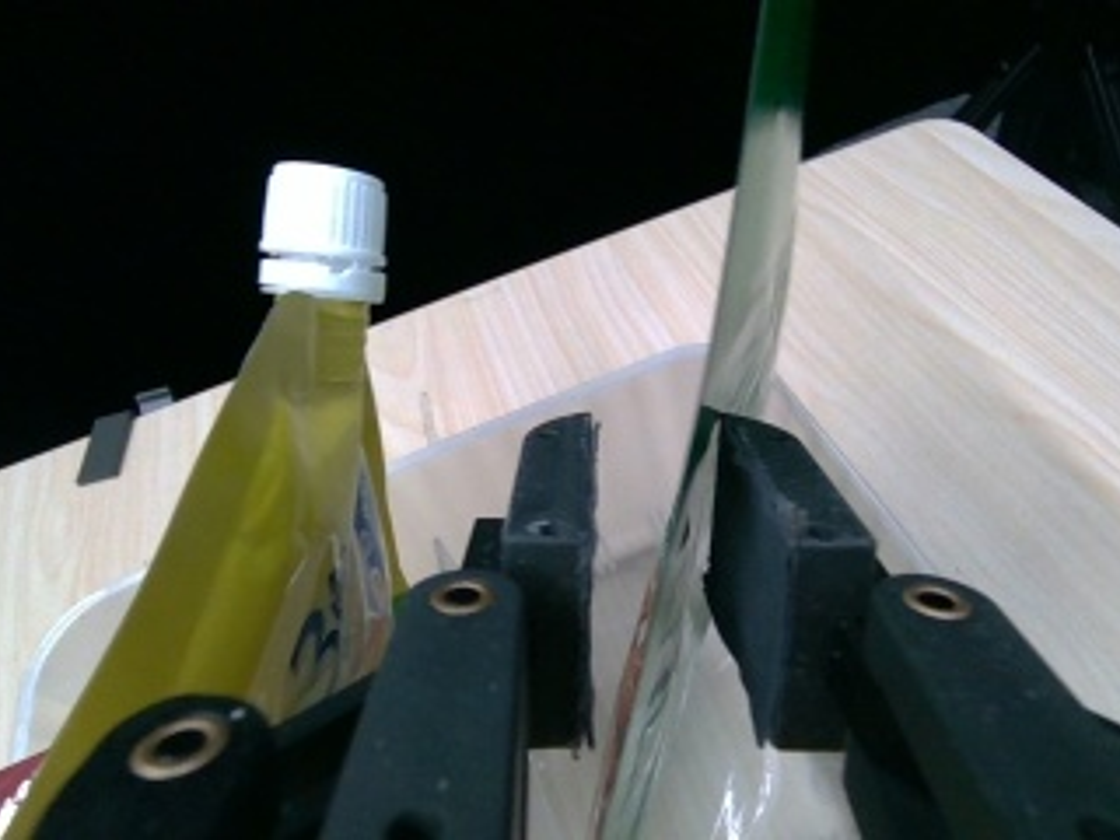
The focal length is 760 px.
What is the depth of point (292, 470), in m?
0.09
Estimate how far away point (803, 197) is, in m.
0.42
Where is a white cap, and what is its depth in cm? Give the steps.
Location: (327, 201)
Edges: (262, 225), (384, 237)
Apparent size = sqrt((384 - 262)^2 + (237 - 225)^2) = 123 px
Real size ≈ 1.9 cm
Depth = focal length * real size / apparent size = 760 * 1.9 / 123 = 11.7 cm
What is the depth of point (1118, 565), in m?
0.27
